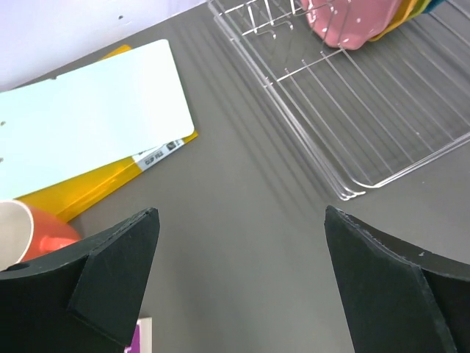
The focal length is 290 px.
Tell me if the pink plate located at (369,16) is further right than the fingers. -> Yes.
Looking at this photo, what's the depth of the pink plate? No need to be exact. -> Looking through the camera, the pink plate is about 36 cm away.
